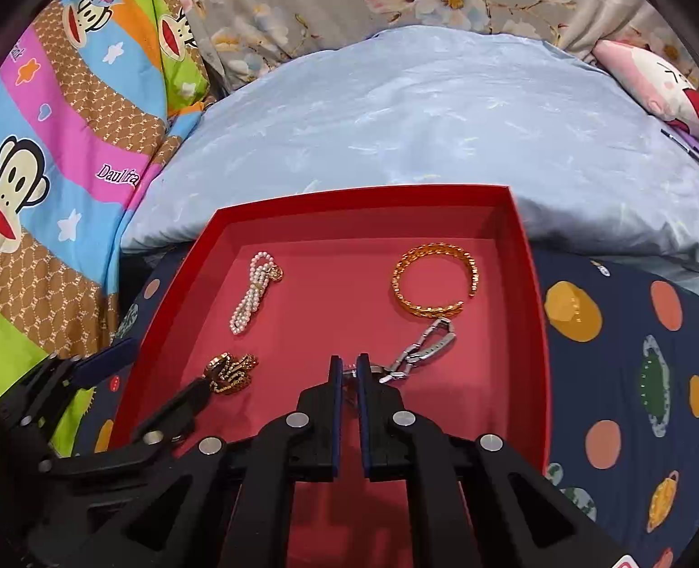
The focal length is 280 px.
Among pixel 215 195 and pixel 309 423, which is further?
pixel 215 195

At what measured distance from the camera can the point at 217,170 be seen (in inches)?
12.33

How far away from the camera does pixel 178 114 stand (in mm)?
536

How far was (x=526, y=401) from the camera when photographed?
103 millimetres

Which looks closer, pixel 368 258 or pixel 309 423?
pixel 309 423

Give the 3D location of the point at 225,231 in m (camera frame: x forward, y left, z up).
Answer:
(0.238, 0.114, 0.049)

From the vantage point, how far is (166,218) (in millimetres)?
283

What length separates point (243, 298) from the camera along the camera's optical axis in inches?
8.58

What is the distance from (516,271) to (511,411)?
0.255 feet

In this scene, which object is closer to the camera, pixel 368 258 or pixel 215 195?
pixel 368 258

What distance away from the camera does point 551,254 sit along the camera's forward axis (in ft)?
0.562

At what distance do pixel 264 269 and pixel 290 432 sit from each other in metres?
0.160

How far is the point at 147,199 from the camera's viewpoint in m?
0.353

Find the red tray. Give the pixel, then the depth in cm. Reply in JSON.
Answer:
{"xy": [523, 245], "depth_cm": 12.8}

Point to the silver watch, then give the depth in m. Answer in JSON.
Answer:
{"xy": [421, 348], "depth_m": 0.158}

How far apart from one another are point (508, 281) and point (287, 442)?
15.4 centimetres

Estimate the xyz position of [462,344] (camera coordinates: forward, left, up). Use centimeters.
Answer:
(15.3, -6.7, -3.5)

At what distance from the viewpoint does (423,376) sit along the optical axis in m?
0.149

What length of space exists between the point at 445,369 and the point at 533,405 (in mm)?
59
